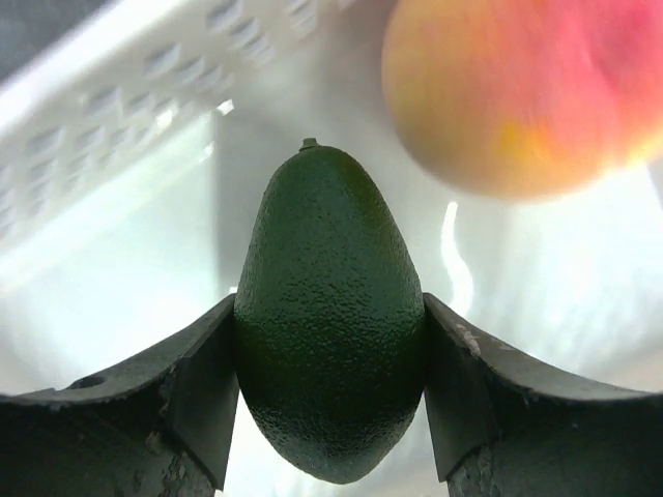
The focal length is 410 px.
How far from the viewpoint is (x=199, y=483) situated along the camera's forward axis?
94mm

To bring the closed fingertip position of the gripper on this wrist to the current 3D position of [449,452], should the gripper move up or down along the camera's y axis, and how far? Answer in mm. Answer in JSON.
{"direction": "down", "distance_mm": 35}

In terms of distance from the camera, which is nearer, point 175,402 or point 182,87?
point 175,402

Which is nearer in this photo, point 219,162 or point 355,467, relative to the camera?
point 355,467

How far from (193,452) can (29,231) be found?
103mm

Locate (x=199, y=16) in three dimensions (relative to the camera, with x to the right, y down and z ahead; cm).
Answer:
(-2.4, -4.0, 7.0)

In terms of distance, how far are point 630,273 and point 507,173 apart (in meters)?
0.115

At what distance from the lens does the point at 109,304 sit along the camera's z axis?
0.159 metres

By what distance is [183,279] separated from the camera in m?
0.158

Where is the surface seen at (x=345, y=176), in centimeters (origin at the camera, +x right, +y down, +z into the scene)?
(0.2, -2.0, 11.5)

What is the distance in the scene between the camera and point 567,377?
0.076 m

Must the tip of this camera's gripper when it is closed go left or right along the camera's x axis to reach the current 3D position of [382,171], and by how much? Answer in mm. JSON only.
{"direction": "right", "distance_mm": 19}

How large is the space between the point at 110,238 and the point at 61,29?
71 millimetres

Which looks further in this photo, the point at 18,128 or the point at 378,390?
the point at 378,390

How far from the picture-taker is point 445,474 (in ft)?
0.360

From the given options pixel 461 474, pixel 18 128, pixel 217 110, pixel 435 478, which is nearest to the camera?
pixel 18 128

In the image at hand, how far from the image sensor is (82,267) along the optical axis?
15.3cm

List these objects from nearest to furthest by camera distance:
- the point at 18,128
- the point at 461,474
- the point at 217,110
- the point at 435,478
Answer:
the point at 18,128, the point at 461,474, the point at 217,110, the point at 435,478

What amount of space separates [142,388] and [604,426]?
0.068 meters

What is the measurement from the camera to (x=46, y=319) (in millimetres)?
159

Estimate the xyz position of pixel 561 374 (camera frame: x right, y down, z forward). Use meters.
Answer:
(0.044, 0.025, 0.078)

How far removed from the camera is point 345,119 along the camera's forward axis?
5.55 inches

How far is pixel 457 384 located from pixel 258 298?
55 mm

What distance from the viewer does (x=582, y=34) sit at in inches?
2.94

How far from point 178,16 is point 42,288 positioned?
0.136 metres

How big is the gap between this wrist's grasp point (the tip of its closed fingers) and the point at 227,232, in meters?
0.047

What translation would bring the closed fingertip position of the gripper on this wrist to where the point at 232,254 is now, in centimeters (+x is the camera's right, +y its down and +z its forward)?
(-3.8, -1.7, 0.6)
